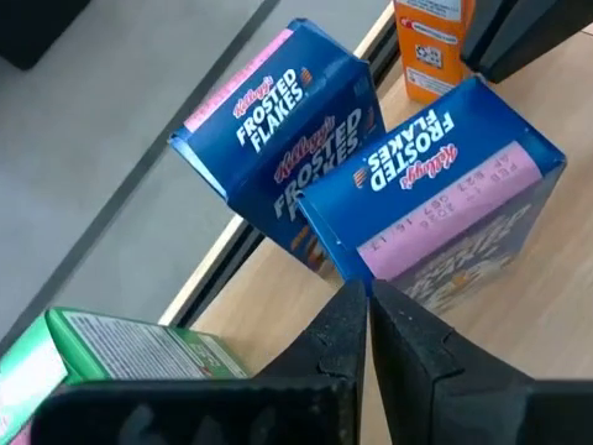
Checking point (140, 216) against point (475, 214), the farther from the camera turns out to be point (140, 216).
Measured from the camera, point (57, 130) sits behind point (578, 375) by 1.672 m.
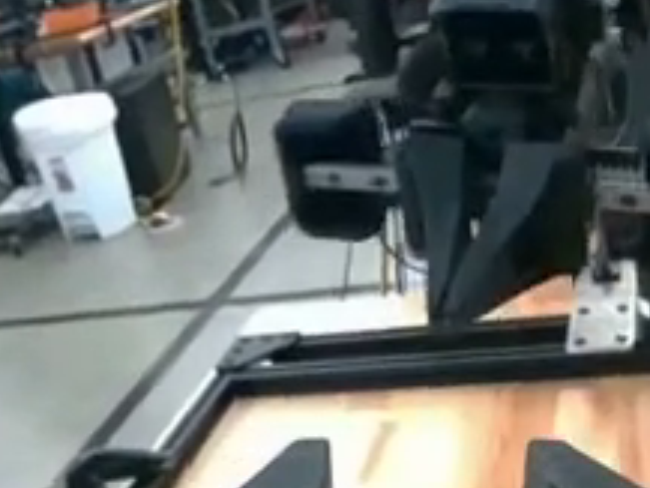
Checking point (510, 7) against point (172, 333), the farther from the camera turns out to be point (172, 333).
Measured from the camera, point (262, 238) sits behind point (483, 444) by 3.309 m.
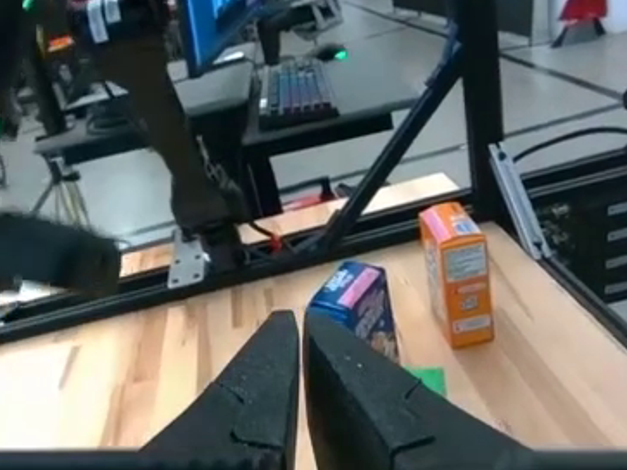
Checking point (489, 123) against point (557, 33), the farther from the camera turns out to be point (557, 33).
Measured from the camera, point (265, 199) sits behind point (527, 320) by 0.590 m.
